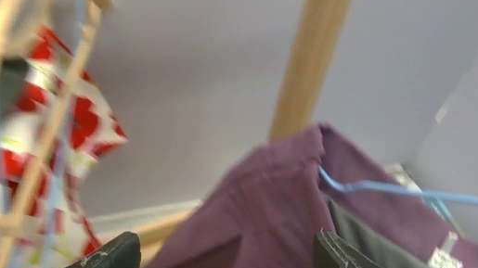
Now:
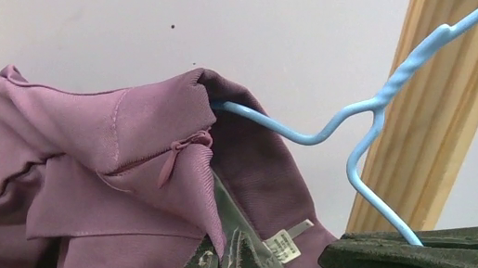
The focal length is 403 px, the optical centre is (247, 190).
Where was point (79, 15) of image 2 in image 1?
out of view
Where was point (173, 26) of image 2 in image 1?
out of view
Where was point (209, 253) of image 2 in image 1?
on the gripper
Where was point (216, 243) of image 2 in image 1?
on the gripper
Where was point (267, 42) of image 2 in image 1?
out of view
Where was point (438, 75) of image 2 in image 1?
out of view
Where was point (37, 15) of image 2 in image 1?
out of view
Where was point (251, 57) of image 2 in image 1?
out of view
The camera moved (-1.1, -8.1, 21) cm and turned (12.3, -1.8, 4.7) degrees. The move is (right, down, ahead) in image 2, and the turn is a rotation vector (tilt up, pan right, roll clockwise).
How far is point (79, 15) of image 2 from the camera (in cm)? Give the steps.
Same point in image 1: out of view, so can't triangulate
Estimated depth: about 24.9 cm
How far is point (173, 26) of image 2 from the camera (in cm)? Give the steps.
Same point in image 1: out of view, so can't triangulate
Estimated depth: about 27.7 cm
